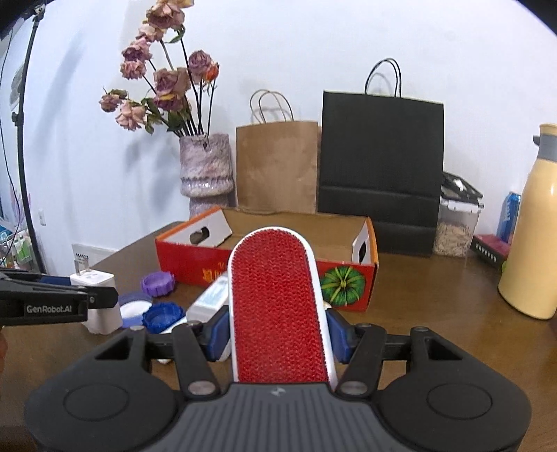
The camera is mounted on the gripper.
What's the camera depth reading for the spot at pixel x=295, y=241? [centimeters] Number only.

14.1

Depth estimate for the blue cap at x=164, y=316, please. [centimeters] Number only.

29.3

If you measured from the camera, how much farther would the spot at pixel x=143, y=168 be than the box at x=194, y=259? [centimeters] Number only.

37.0

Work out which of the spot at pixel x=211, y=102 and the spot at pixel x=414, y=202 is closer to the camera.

spot at pixel x=414, y=202

